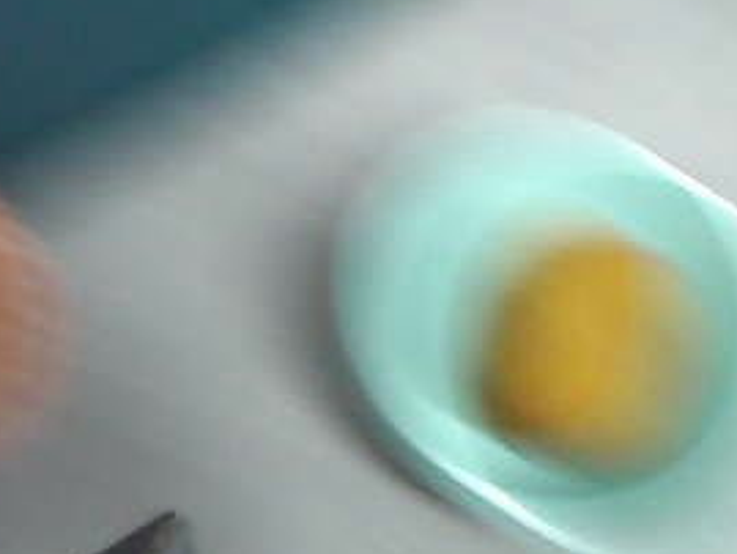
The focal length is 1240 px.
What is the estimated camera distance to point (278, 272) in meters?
0.368

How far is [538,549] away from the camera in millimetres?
352

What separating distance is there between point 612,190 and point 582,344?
2.92 inches

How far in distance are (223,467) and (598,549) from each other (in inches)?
4.30

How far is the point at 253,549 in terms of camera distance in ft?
1.091

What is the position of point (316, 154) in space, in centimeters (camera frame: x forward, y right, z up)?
(38.8, -1.6, 3.8)

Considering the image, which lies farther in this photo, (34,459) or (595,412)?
(595,412)

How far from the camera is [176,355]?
35.0 centimetres

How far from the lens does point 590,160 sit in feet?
1.363

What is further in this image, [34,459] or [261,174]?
[261,174]

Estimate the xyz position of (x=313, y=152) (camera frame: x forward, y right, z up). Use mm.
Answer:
(389, -17, 39)

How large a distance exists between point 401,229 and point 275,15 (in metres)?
0.081

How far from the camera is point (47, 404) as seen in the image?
0.336 metres

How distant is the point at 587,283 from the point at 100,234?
14.1cm

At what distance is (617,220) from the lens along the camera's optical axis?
0.407 m

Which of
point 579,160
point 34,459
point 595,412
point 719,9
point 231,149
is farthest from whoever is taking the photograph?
point 719,9

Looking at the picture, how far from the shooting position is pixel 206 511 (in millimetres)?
334

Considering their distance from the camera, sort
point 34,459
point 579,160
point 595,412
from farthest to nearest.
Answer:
point 579,160 > point 595,412 > point 34,459

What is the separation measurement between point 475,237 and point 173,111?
0.098m

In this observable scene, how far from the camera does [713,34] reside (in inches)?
18.00

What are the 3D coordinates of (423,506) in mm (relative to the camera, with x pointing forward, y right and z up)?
(349, 15, -64)

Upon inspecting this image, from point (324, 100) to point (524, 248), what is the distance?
0.079 m

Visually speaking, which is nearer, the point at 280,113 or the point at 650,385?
the point at 650,385
